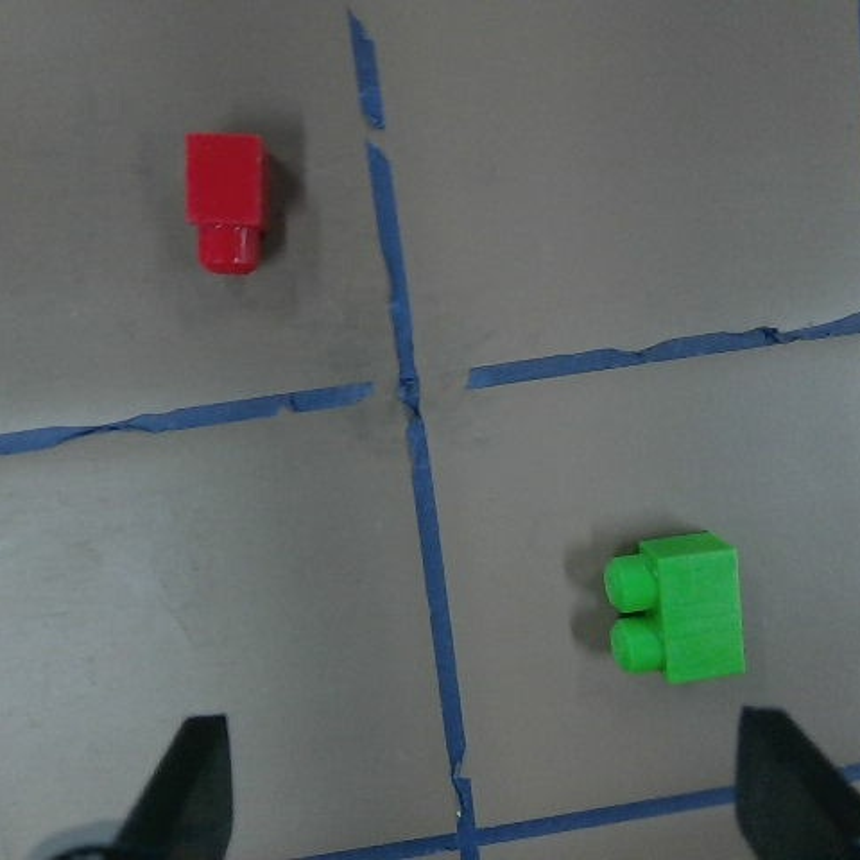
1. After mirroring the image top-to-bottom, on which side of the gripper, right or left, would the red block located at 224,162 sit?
Left
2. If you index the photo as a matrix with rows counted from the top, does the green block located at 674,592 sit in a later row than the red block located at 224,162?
Yes
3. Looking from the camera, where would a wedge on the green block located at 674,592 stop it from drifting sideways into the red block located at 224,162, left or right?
Left
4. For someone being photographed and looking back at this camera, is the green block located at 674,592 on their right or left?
Left
